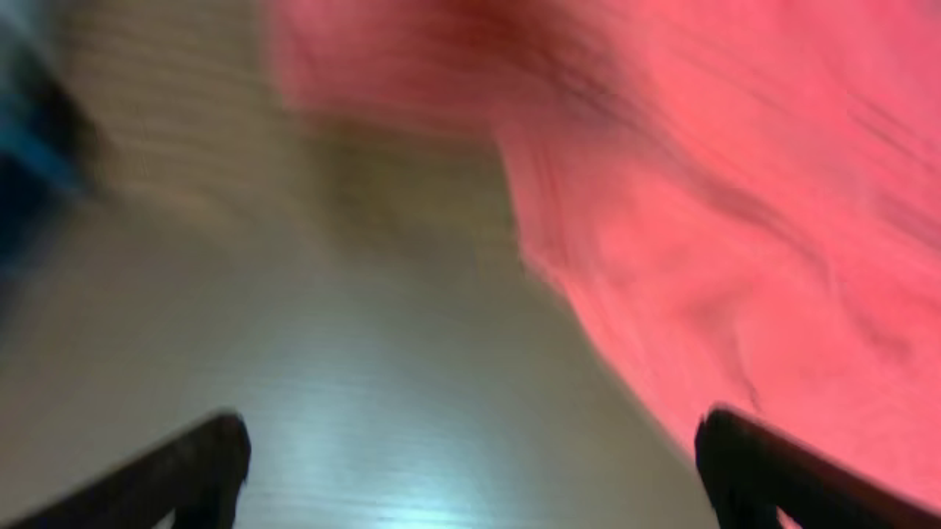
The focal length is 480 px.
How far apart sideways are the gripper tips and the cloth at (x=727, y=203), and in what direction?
right by 13.9 cm
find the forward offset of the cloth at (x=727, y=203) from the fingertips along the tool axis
17.9 cm
